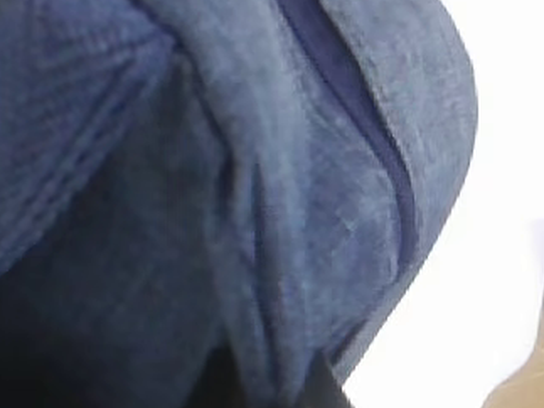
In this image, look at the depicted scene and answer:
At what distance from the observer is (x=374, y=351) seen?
39.1 centimetres

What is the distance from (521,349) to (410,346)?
80 millimetres

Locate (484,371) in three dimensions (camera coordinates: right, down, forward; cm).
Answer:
(10.7, 8.5, 42.5)

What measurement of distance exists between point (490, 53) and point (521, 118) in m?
0.054

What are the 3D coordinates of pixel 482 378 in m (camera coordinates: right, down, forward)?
(0.106, 0.088, 0.423)

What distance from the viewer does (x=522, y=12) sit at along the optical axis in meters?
0.630

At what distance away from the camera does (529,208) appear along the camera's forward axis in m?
0.513

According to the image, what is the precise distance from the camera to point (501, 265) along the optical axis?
1.551 ft

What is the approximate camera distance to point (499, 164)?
1.702ft

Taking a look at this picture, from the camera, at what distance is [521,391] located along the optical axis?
1745 millimetres

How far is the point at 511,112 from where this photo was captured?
21.80 inches

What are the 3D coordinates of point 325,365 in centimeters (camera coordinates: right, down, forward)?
(0.7, 2.1, 11.1)

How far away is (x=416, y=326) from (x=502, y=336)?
2.39 inches

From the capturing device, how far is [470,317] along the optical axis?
0.439 m

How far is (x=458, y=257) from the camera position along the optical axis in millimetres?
457
